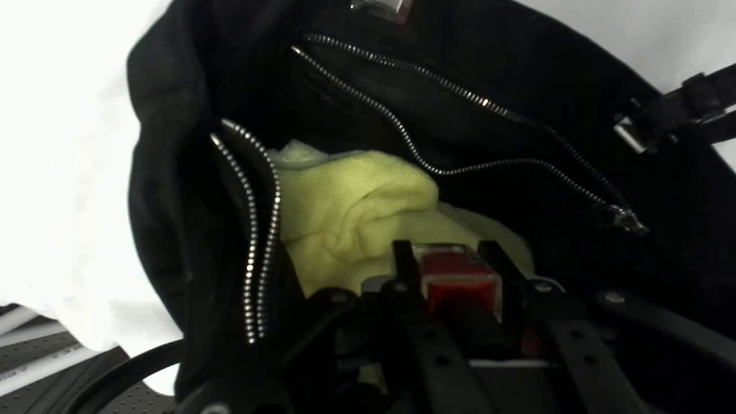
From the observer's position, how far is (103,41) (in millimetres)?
276

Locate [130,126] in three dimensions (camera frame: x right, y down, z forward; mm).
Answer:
(-164, -57, 289)

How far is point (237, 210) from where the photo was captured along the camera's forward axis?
143 mm

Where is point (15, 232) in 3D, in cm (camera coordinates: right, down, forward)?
(-26.9, 1.7, 32.1)

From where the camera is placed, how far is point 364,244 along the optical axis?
238mm

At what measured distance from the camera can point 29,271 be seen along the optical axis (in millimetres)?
327

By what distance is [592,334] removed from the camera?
0.319 ft

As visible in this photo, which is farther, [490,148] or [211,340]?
[490,148]

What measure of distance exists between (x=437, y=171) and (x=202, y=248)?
132 millimetres

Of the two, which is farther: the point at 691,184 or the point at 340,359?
the point at 691,184

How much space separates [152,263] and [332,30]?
0.410 feet

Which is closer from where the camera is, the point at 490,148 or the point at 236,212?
the point at 236,212

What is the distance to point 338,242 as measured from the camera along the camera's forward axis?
239mm

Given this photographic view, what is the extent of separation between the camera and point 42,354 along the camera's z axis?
795 millimetres

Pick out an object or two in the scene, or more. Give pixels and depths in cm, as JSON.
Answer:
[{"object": "crumpled yellow cloth", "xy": [368, 213], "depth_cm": 23.7}]

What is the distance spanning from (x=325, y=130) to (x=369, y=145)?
0.085 feet

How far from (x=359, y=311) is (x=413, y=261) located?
3.4 cm

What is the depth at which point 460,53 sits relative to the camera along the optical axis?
0.643 ft
